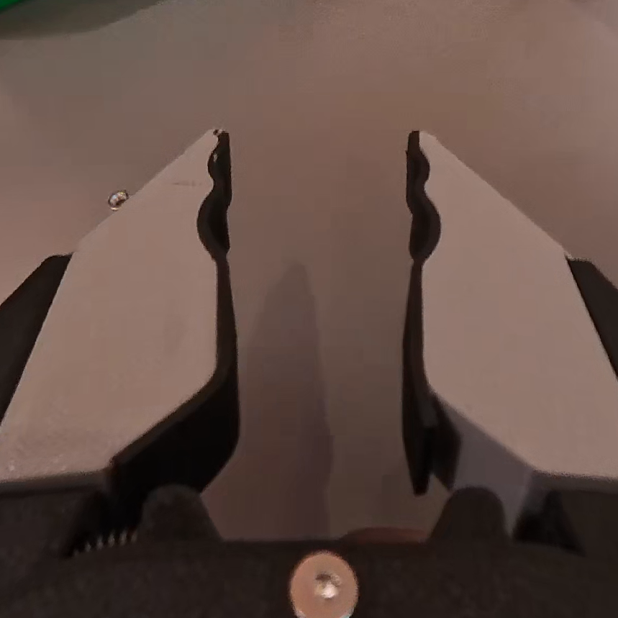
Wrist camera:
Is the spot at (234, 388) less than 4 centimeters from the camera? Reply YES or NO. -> NO
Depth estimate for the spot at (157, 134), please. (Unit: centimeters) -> 26
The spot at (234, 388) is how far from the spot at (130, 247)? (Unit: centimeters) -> 3
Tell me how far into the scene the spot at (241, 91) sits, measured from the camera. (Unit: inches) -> 11
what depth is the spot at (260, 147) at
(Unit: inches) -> 10
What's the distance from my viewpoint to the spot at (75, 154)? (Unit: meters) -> 0.26
